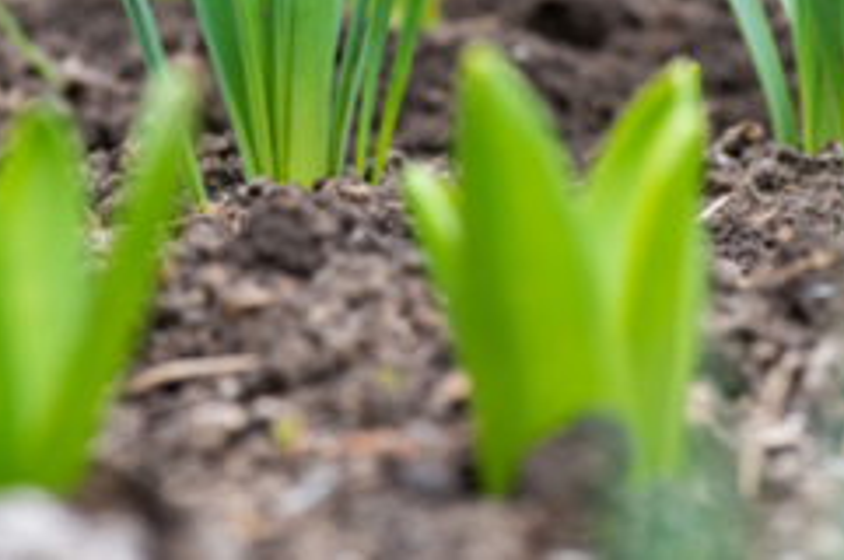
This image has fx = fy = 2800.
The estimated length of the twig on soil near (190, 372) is 0.027m.
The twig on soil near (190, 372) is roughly 0.004m across.
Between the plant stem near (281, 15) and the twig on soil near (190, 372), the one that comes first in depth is the twig on soil.
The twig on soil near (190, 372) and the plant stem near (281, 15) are 0.132m apart.
